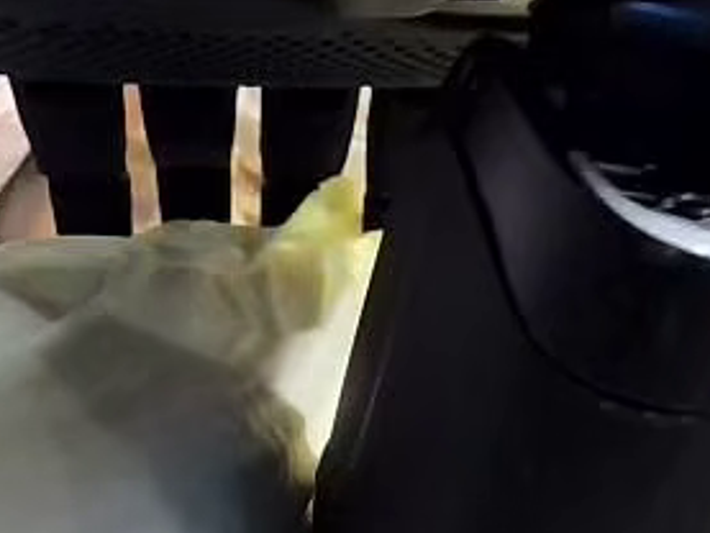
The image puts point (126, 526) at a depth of 2.7 in.
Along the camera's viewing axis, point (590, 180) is 1.9 in out.
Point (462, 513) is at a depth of 2.2 in.
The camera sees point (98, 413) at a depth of 3.0 in.
